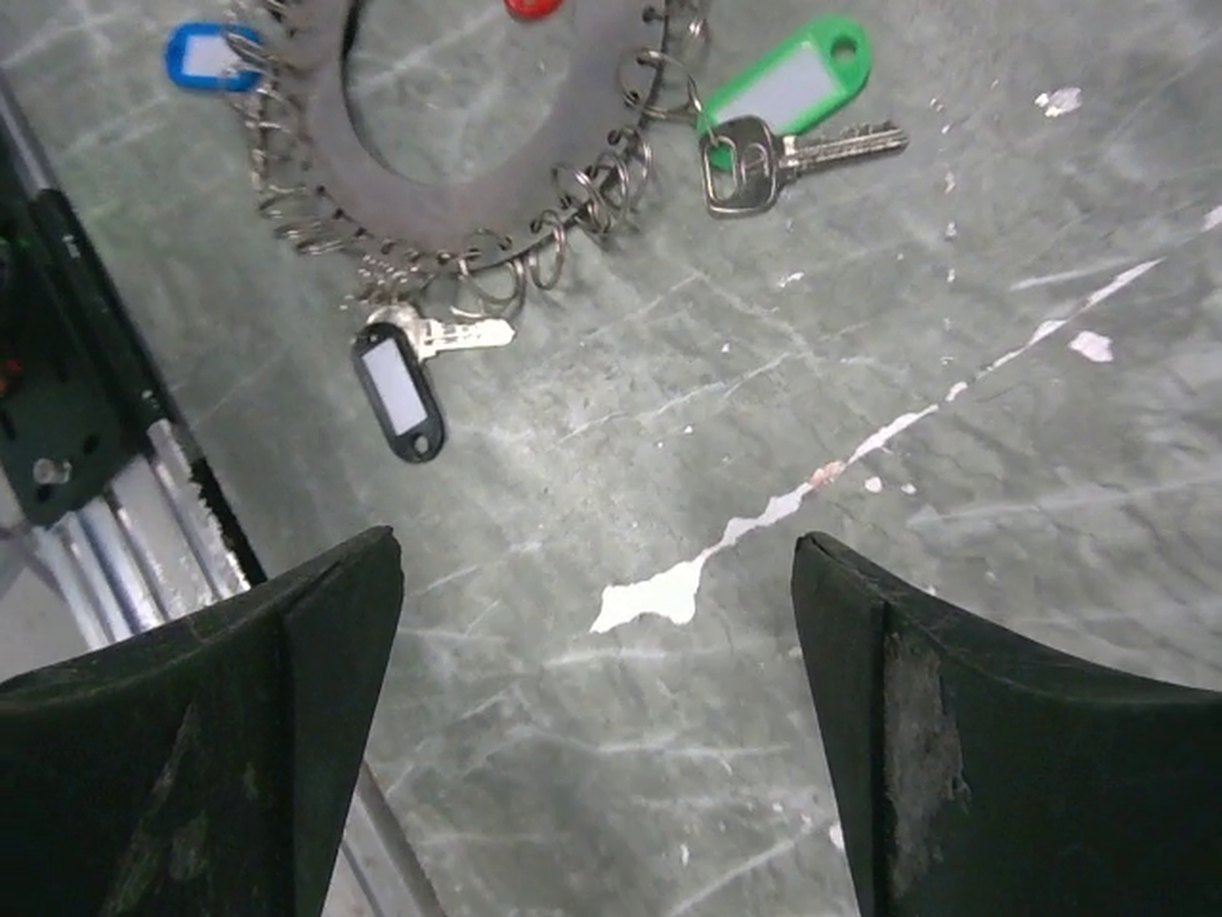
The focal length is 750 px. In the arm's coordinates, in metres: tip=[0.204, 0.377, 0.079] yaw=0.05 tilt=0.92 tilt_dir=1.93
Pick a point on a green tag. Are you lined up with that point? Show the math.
Green tag: pixel (816, 71)
Spot straight below the gripper: (705, 508)
Error right in the image ≈ 0.031 m
Error up in the image ≈ 0.117 m
Image right, in the arm's axes = (cos(yaw), sin(yaw)) = (cos(0.05), sin(0.05)) = (0.999, 0.050)
Image up, in the arm's axes = (-sin(yaw), cos(yaw)) = (-0.050, 0.999)
Move = error right × image right + error up × image up = 0.031 × (0.999, 0.050) + 0.117 × (-0.050, 0.999) = (0.025, 0.118) m
Target = tip + move = (0.204, 0.377) + (0.025, 0.118) = (0.229, 0.495) m
Distance to move = √(0.025² + 0.118²) = 0.121 m
Lined up (within 0.02 m)? 0.121 ≥ 0.02, so no
